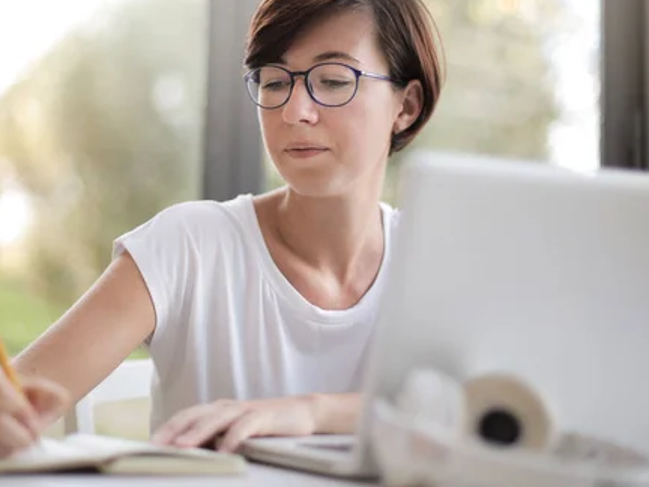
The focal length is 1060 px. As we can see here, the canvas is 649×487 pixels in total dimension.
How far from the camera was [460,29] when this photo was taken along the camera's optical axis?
111 inches

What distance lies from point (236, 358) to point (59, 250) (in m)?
1.54

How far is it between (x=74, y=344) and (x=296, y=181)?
0.40 metres

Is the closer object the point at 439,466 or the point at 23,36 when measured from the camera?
the point at 439,466

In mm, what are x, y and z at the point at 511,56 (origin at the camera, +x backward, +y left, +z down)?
(-2835, -500, -500)

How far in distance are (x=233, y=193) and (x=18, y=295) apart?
0.84m

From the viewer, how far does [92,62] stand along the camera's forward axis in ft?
9.52

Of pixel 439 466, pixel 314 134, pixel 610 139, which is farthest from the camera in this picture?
pixel 610 139

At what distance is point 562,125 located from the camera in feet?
9.21

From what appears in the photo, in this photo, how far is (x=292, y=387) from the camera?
1.59 meters

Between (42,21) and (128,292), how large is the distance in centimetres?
170

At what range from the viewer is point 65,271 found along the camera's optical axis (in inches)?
118

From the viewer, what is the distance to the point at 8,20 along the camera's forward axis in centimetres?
290

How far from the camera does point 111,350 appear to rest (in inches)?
53.6

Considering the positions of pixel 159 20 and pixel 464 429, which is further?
pixel 159 20

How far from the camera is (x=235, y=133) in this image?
2.54 metres

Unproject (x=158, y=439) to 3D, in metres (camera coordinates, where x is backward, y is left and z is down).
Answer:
(-1.08, 0.17, 0.20)

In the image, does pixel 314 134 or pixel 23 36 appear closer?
pixel 314 134

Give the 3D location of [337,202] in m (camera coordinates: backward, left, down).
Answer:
(-1.66, -0.02, -0.06)

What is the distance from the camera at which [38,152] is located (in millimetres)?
3000

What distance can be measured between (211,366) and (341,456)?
2.09 ft

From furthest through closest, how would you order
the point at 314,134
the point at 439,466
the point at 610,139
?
the point at 610,139
the point at 314,134
the point at 439,466

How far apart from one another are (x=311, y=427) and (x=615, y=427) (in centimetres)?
42
